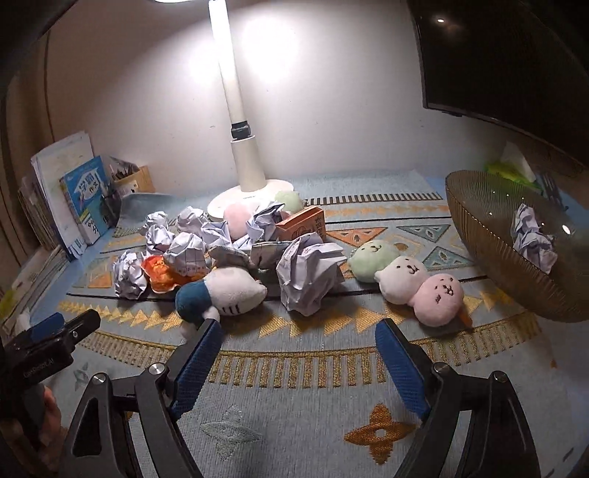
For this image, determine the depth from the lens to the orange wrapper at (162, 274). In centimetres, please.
20.5 centimetres
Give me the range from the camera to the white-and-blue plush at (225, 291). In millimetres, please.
174 millimetres
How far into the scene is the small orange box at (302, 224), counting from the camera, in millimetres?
238 millimetres
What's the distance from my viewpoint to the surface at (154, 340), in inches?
7.2 inches
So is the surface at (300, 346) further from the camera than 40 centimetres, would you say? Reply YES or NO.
NO
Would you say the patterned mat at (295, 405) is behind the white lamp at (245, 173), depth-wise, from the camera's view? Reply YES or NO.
NO
